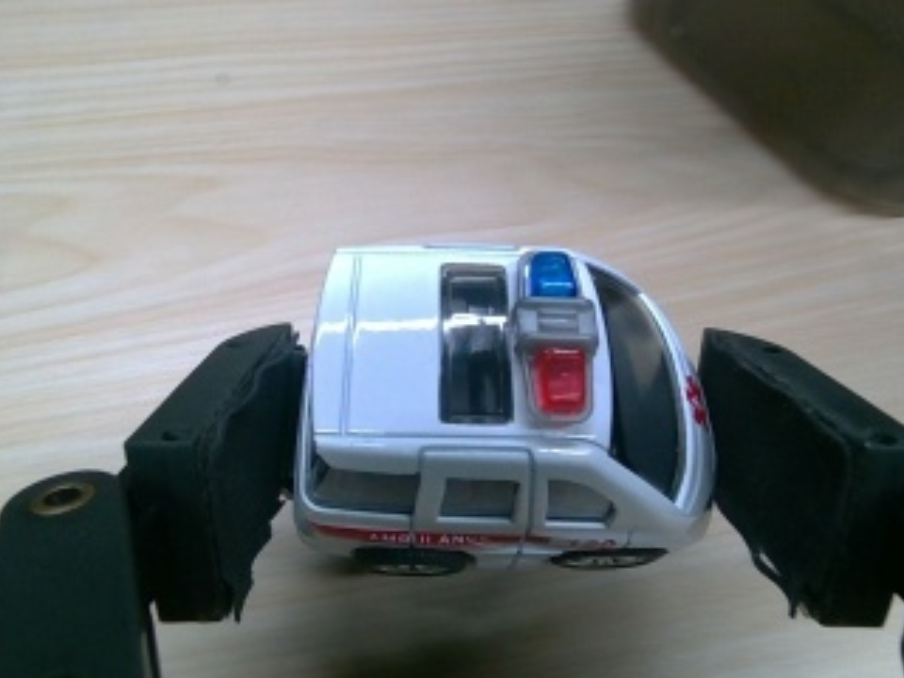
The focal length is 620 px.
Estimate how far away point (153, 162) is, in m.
0.169
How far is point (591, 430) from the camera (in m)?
0.070
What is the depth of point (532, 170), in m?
0.175
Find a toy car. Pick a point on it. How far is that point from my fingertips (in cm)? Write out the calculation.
Where the fingertips would meet: at (498, 380), depth ≈ 11.4 cm
Toy car: at (507, 439), depth ≈ 6.9 cm
Forward = object depth − fingertip depth = 6.9 − 11.4 = -4.5 cm
Right of the fingertips ≈ -0.3 cm
Down from the fingertips ≈ 0.4 cm
Total distance = √(forward² + right² + down²) = √((-4.5)² + (-0.3)² + 0.4²) = 4.5 cm
